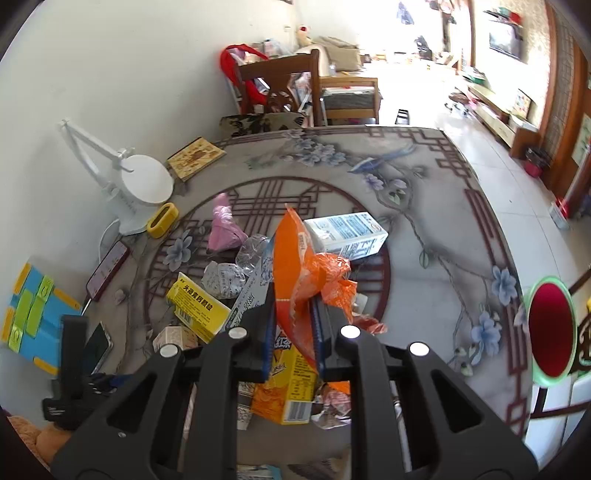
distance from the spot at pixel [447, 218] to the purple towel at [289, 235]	purple towel not found
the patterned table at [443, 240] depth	0.306 m
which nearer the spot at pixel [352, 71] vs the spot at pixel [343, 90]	the spot at pixel [343, 90]
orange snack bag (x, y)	[296, 265]
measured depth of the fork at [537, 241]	fork not visible
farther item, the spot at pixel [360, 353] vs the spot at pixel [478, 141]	the spot at pixel [478, 141]
